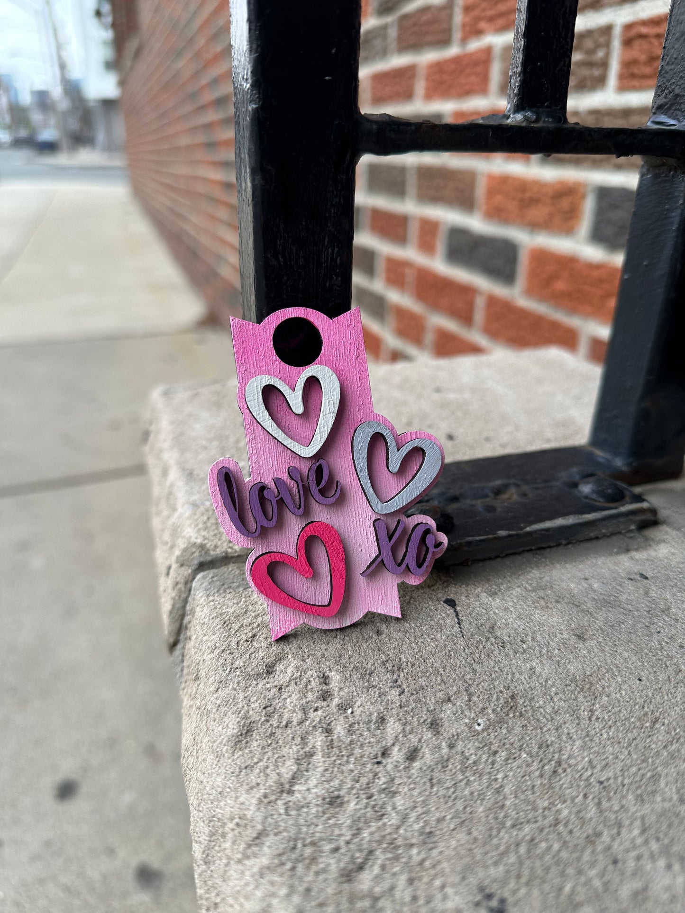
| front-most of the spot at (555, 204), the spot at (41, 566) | the spot at (555, 204) |
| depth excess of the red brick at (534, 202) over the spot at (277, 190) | 45.9 centimetres |
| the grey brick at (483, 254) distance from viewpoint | 103.0 centimetres |
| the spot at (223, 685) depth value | 46.9 centimetres |
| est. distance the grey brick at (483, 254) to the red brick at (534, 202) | 11.3 centimetres |
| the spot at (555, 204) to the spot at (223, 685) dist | 63.4 centimetres |
